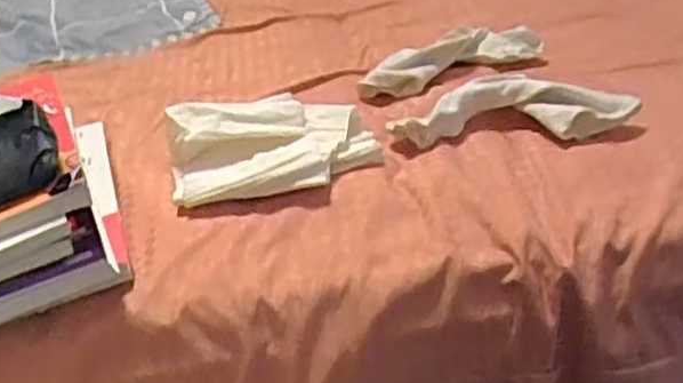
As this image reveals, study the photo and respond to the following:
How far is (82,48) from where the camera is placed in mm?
977

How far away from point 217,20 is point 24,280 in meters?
0.592

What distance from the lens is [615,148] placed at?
2.052ft

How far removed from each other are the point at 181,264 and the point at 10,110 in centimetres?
15.7

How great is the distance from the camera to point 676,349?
0.565 metres

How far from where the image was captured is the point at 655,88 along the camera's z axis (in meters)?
0.717

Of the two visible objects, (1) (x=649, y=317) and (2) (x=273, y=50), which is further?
(2) (x=273, y=50)

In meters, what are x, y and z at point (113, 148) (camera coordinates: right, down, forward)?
(-0.197, -0.037, 0.680)

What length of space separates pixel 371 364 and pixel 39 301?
22.5 centimetres

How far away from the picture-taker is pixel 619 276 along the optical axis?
54.4 cm

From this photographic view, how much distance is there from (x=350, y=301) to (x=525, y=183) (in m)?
0.162

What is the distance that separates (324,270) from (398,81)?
270 millimetres

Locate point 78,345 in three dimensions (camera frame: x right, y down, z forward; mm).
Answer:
(-175, 103, 524)

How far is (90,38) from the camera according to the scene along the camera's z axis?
3.256 feet

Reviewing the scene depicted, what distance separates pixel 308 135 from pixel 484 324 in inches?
7.95

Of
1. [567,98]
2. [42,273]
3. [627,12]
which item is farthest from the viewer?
[627,12]

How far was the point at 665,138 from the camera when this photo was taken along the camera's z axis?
0.625 m

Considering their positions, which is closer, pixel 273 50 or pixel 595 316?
pixel 595 316

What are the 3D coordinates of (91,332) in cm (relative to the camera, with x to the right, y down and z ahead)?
(-16.5, 9.3, 52.2)

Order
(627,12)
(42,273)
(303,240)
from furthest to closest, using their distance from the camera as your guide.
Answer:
(627,12), (303,240), (42,273)

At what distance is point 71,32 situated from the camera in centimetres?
100.0

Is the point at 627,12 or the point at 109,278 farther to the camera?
the point at 627,12

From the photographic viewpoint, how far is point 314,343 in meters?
0.534
